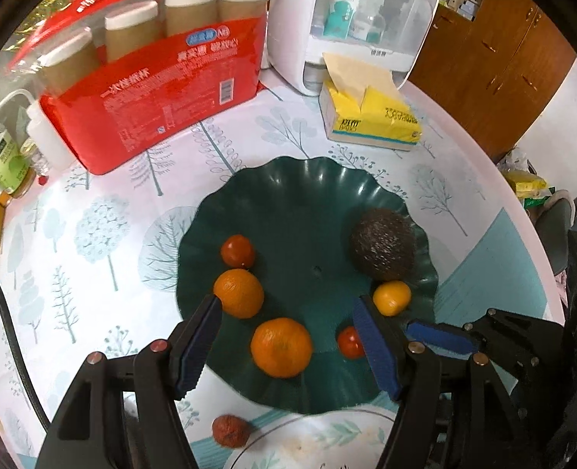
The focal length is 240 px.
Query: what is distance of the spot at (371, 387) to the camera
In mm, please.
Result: 156 mm
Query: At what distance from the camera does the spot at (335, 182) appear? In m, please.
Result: 0.242 m
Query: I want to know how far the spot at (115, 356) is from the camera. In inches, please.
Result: 6.1 in
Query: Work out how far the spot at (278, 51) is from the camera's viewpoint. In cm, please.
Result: 29.9 cm
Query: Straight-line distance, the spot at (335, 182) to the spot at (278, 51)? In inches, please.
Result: 10.0 in
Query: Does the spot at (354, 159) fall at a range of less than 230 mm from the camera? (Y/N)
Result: N
